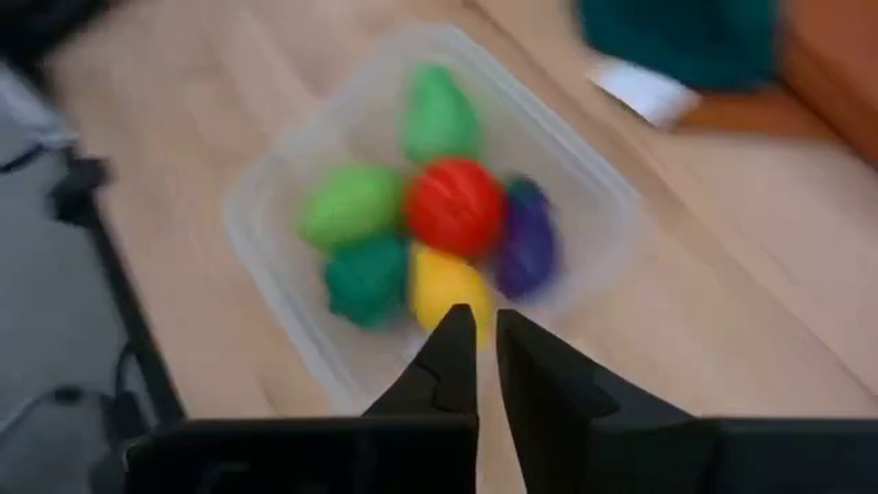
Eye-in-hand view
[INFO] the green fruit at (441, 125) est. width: 0.041 m.
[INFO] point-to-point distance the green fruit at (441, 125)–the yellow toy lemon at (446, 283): 0.090 m.
